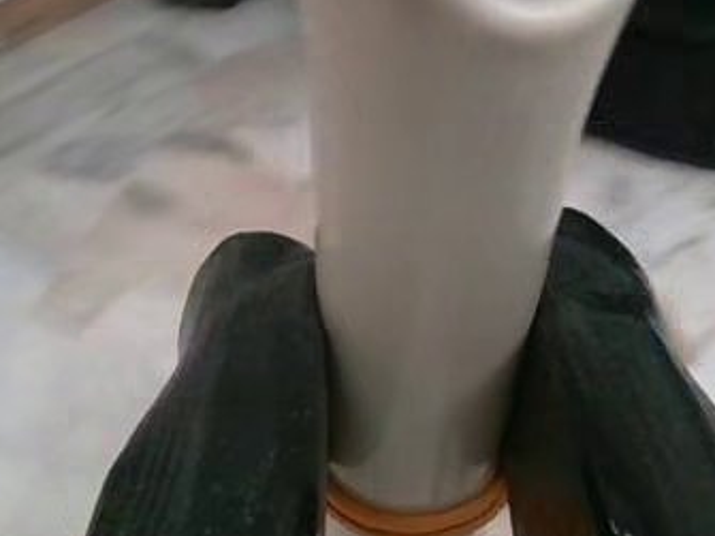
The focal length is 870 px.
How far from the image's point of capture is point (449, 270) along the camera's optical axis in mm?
70

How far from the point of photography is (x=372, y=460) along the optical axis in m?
0.087

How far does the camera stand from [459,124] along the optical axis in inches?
2.46

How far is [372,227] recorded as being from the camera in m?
0.068

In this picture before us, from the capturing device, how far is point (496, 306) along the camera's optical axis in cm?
7.4

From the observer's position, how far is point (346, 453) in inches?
3.45

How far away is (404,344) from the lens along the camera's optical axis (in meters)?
0.075

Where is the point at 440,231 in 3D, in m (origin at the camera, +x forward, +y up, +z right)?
(0.067, 0.003, 0.006)

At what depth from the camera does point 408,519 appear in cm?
9.2

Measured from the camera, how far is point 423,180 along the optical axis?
6.4 centimetres
